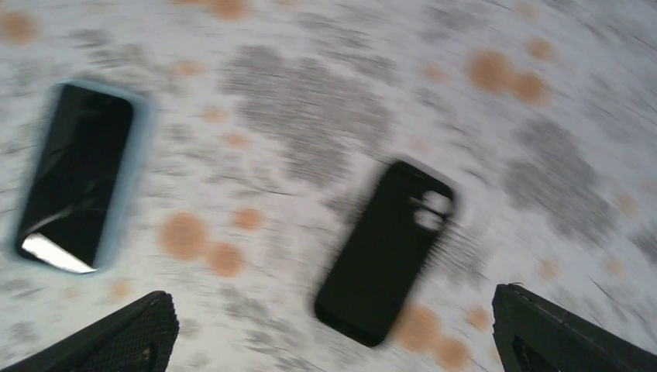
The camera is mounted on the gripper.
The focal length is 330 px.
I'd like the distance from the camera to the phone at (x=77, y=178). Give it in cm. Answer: 26.2cm
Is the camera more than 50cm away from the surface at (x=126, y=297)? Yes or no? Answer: no
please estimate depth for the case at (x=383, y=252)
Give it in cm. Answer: 28.7cm
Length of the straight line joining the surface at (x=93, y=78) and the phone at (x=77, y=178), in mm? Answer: 85mm
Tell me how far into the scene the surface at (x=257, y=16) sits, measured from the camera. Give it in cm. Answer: 28.7cm
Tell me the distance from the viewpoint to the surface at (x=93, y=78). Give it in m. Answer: 0.276m
